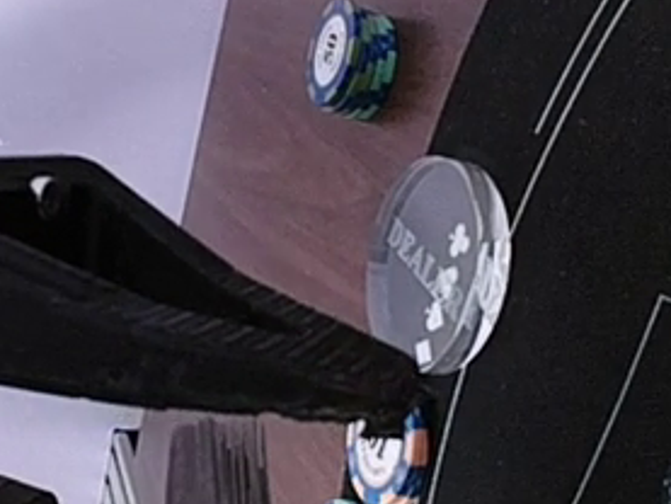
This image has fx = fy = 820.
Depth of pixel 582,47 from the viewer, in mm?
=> I'd say 186 mm.
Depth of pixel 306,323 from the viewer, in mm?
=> I'd say 108 mm.
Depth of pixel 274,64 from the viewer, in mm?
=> I'd say 395 mm.
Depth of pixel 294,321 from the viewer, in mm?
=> I'd say 108 mm.
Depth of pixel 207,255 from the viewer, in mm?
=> I'd say 121 mm.
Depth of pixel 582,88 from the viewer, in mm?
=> I'd say 186 mm.
